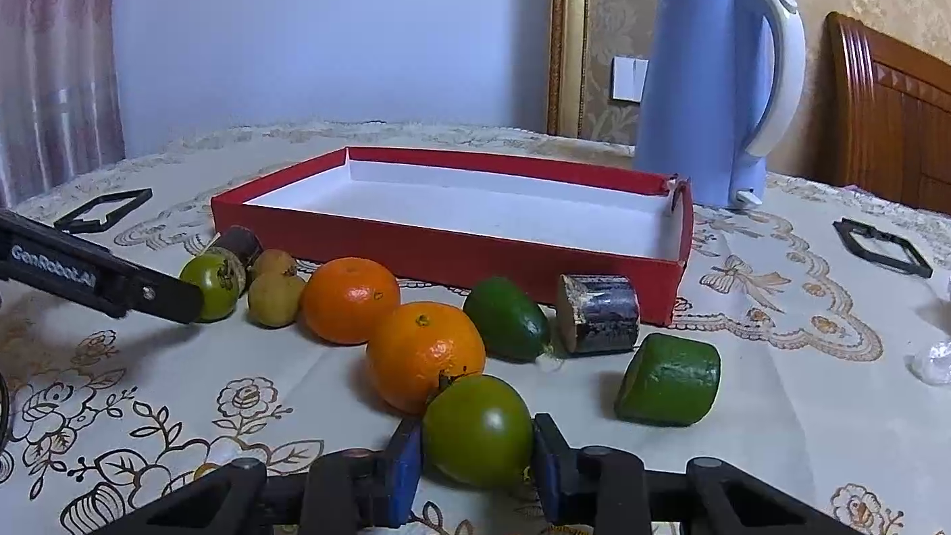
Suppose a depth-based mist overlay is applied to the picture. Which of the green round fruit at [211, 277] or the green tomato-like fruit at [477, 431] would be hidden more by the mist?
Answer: the green round fruit
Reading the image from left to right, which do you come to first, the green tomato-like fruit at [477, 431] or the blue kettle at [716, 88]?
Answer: the green tomato-like fruit
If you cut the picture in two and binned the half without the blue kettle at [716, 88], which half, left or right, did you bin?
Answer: left
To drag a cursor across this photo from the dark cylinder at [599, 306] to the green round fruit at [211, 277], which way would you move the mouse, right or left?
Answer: left
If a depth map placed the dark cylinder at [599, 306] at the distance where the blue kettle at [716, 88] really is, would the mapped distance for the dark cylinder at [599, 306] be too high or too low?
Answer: too high
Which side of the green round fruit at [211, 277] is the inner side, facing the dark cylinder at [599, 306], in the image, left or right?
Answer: right
